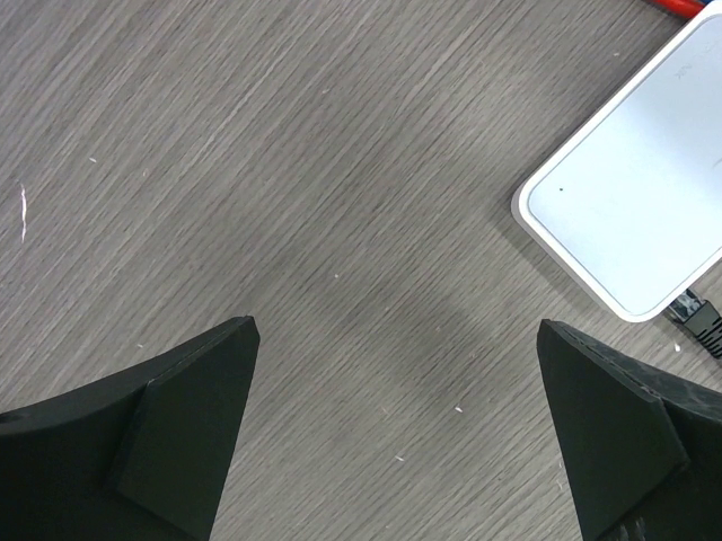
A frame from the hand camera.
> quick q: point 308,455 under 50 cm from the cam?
Yep
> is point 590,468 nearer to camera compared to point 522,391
Yep
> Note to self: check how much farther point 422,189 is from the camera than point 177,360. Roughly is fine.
9 cm
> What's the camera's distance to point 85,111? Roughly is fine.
23 cm
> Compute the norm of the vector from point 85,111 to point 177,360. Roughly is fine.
17 cm
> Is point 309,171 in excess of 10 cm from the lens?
Yep
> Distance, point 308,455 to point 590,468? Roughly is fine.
14 cm
